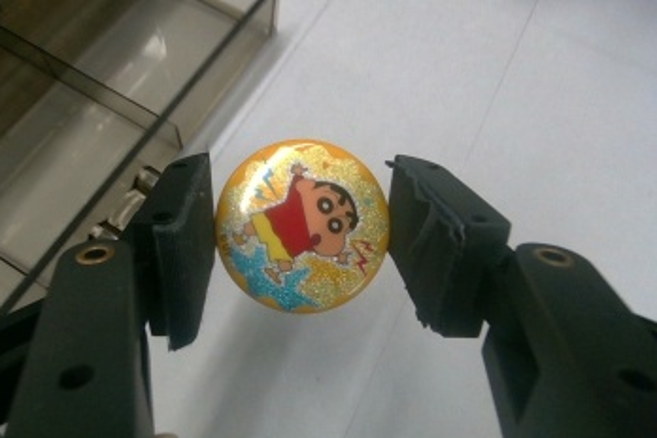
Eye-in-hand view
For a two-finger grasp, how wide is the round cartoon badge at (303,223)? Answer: 4.4 cm
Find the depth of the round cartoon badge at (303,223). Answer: 9.8 cm
